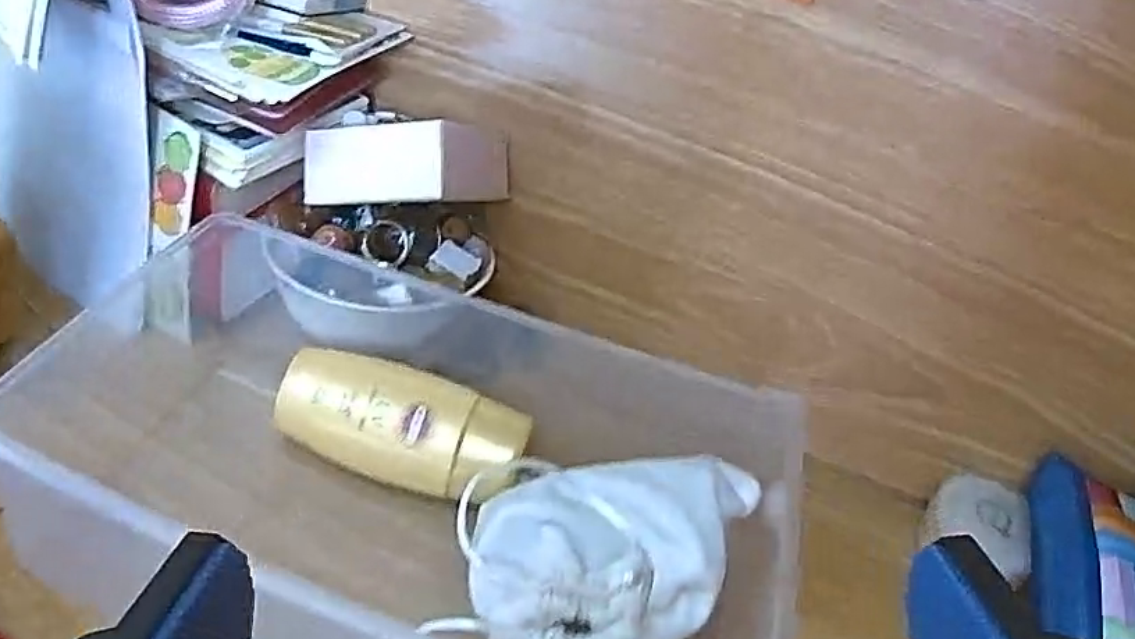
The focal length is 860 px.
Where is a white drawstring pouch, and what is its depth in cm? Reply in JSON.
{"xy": [600, 568], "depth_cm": 27.9}
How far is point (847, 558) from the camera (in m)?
0.37
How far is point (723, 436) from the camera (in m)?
0.34
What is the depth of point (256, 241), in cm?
34.8
